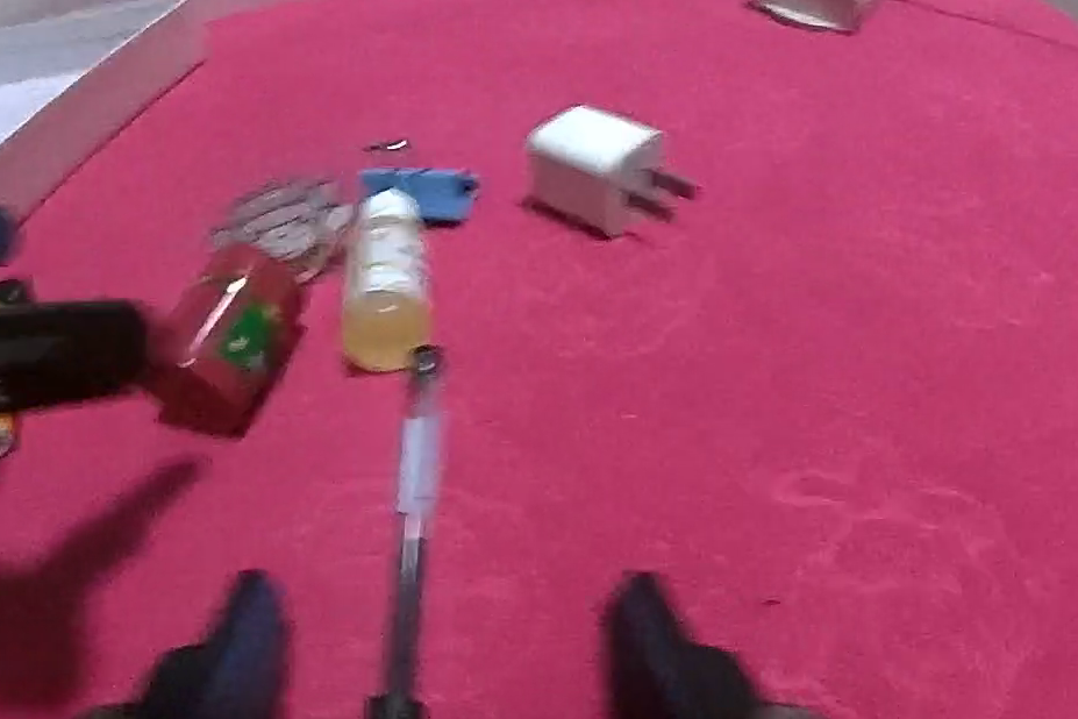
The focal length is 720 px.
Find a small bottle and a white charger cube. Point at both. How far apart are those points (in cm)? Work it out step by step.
Small bottle: at (386, 273), depth ≈ 17.1 cm
White charger cube: at (586, 157), depth ≈ 18.3 cm
Offset across the image ≈ 6.2 cm
Depth offset = 18.3 - 17.1 = 1.2 cm
Straight-line distance = √(offset across the image² + depth offset²) = √(6.2² + 1.2²) = 6.3 cm
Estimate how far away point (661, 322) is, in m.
0.173
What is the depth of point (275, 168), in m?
0.255
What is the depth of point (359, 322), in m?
0.168
